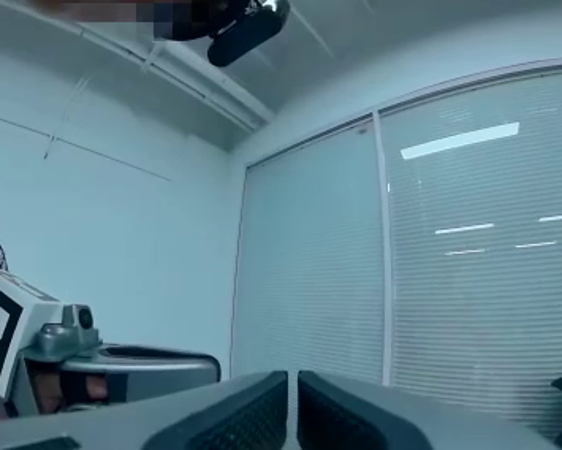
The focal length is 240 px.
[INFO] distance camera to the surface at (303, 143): 5.2ft.
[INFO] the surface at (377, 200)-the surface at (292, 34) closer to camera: The surface at (377, 200).
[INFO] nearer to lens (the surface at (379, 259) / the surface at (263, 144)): The surface at (379, 259).
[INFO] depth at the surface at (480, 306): 2.3ft.
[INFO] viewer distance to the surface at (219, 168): 6.7ft.
